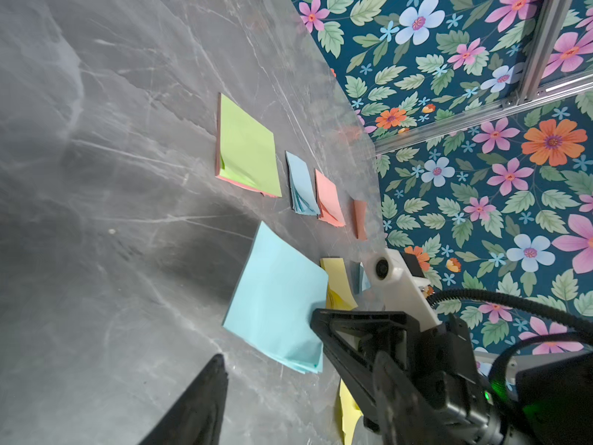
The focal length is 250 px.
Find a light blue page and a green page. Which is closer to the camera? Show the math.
Light blue page: at (281, 289), depth ≈ 16.6 cm
Green page: at (248, 164), depth ≈ 23.6 cm
Compare the depths: 16.6 < 23.6
Answer: light blue page
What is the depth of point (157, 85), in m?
0.177
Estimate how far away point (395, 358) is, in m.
0.176
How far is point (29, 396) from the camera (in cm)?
10.3
